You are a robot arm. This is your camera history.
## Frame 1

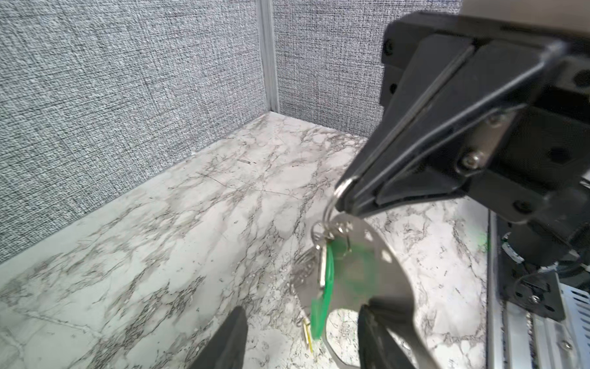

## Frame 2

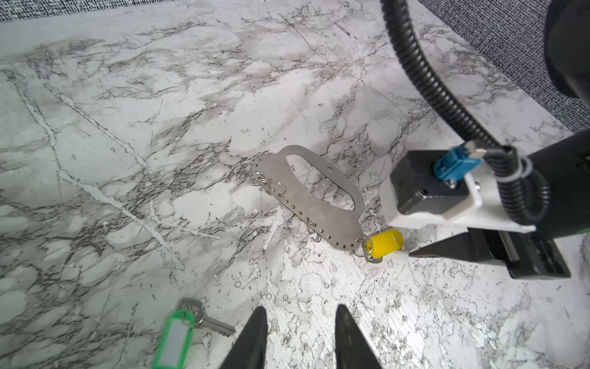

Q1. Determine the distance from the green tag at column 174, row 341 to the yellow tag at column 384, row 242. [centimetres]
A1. 21.6 cm

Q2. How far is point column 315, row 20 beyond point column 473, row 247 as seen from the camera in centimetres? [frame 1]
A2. 28.9 cm

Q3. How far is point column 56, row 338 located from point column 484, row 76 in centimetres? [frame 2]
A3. 72.6 cm

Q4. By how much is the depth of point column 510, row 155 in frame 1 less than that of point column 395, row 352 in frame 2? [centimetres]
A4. 9.9 cm

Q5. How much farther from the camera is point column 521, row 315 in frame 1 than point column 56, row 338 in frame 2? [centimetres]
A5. 12.7 cm

